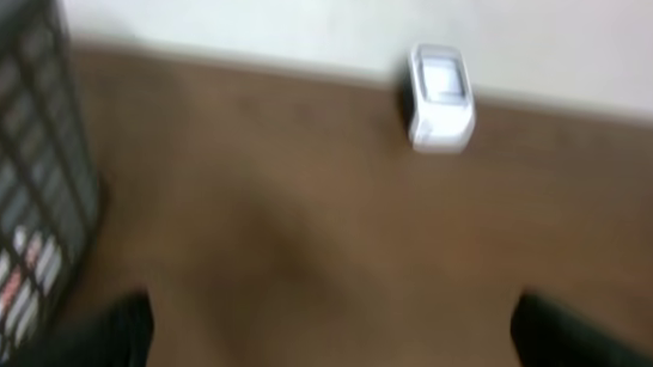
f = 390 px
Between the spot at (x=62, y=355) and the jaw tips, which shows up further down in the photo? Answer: the spot at (x=62, y=355)
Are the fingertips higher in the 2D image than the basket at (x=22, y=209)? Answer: nope
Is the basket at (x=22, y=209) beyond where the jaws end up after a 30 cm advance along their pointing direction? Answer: nope
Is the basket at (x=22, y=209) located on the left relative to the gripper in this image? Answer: yep
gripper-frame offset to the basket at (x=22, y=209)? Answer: 19.0 cm left / 5.3 cm down / 13.2 cm forward
